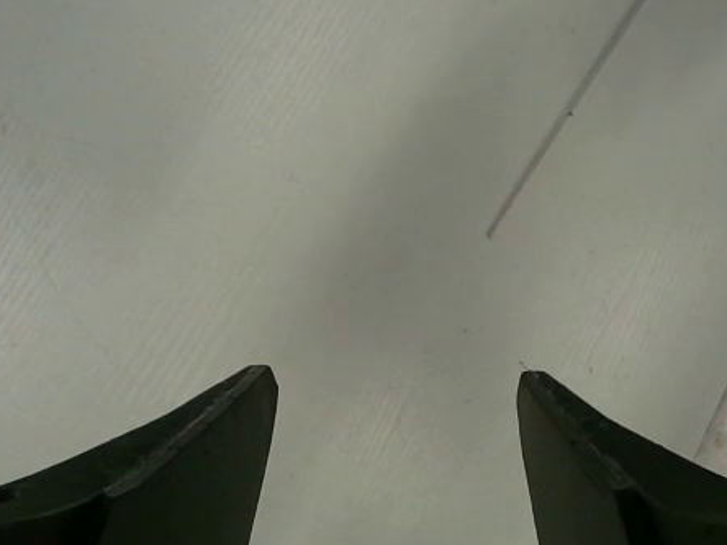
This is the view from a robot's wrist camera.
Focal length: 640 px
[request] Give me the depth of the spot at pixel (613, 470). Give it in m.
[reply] roughly 0.082 meters
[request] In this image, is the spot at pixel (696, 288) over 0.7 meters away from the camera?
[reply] nope
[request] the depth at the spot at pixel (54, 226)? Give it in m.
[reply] roughly 0.288 meters
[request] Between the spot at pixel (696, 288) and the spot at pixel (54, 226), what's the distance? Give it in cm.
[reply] roughly 36.5 centimeters
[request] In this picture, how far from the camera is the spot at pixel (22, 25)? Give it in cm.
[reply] roughly 28.3 centimeters
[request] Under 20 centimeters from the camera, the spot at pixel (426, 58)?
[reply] nope
